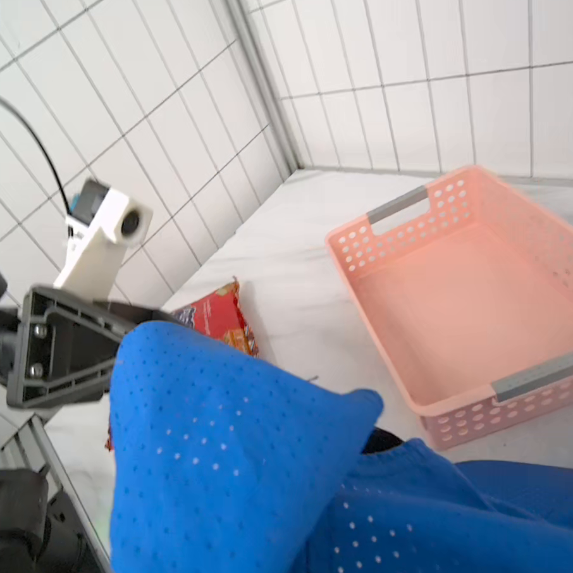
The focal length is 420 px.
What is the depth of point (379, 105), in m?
0.73
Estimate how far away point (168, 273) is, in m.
0.85
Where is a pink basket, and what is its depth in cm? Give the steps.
Position in the image: (511, 321)
Endpoints: (451, 173), (566, 404)
Apparent span = √((566 - 451)² + (404 - 173)²) = 258 px
Real span ≈ 29.3 cm
Depth = focal length · real span / apparent span = 420 · 29.3 / 258 = 47.7 cm
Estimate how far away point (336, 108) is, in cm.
80.2
